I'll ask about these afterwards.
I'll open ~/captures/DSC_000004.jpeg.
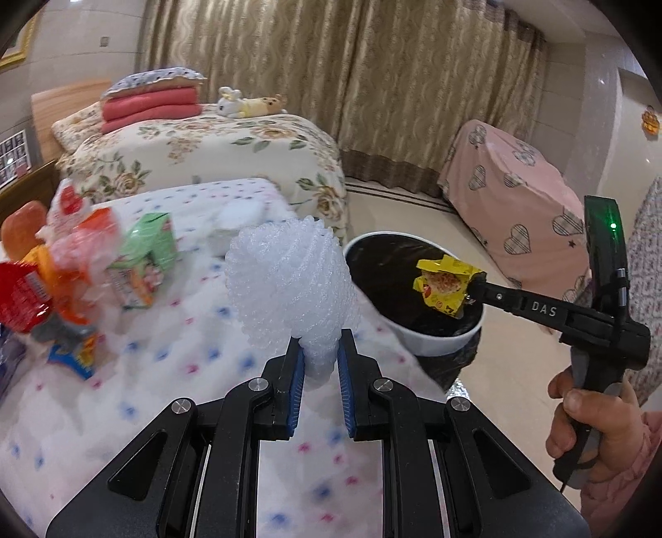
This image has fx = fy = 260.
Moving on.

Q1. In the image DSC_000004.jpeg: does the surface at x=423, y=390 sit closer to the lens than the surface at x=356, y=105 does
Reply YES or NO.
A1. YES.

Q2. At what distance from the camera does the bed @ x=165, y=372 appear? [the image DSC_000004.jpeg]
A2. About 14.2 centimetres.

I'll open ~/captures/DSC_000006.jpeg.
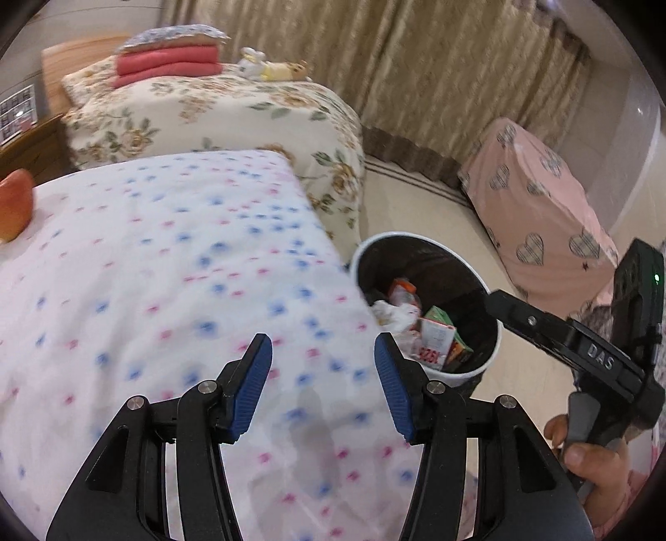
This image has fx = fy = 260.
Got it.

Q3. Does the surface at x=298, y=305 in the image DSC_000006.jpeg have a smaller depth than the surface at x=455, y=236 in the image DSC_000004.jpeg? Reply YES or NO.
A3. YES.

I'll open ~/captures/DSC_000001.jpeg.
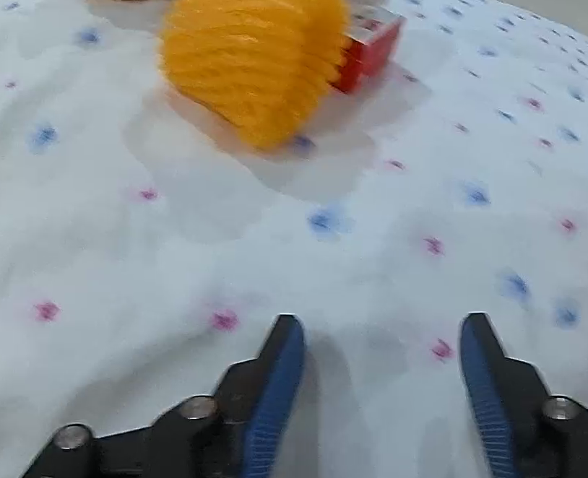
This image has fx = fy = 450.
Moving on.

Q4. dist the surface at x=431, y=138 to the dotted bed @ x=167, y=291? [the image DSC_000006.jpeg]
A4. About 211.3 centimetres.

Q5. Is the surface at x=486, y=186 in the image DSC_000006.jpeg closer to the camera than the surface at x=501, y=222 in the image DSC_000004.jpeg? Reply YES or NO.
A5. NO.

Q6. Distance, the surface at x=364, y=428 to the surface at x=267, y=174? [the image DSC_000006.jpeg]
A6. About 29.6 centimetres.

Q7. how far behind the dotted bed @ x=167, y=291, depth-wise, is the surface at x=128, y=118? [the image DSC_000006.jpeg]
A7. About 50.7 centimetres.

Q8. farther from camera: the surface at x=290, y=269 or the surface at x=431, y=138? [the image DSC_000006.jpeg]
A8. The surface at x=431, y=138.

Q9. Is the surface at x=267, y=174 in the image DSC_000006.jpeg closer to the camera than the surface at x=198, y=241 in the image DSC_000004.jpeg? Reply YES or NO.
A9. NO.

